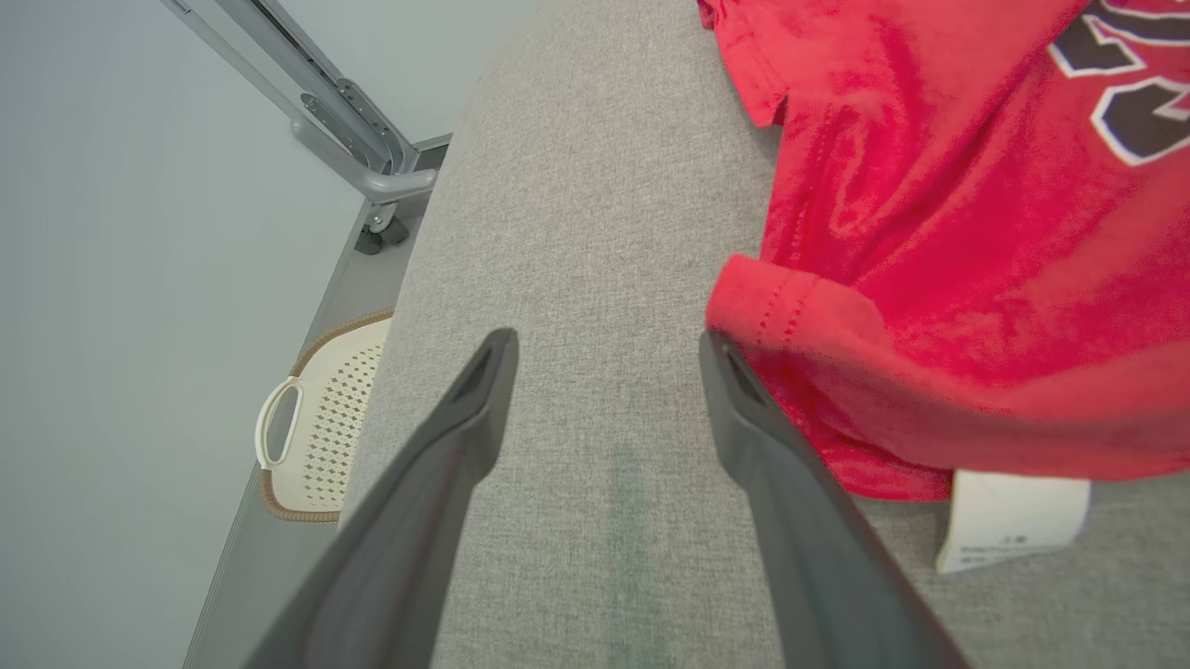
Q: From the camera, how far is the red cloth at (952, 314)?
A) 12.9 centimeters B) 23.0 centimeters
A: A
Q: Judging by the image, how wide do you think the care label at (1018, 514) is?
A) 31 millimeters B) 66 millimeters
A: A
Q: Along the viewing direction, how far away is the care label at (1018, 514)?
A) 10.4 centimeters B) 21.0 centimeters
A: A
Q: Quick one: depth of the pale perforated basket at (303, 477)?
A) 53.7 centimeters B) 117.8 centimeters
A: A
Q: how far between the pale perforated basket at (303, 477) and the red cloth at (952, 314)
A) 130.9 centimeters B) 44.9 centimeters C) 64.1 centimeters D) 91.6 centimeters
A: C
